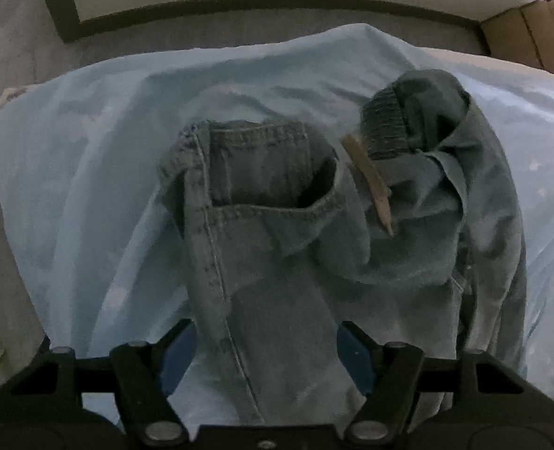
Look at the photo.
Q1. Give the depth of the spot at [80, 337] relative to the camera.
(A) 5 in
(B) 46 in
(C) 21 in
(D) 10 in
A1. D

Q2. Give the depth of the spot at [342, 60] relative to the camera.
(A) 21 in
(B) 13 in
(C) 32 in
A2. B

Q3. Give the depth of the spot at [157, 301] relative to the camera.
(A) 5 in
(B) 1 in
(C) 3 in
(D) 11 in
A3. D

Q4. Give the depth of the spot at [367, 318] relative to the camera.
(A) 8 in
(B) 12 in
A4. B

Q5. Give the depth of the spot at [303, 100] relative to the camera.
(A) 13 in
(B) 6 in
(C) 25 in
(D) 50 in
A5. A

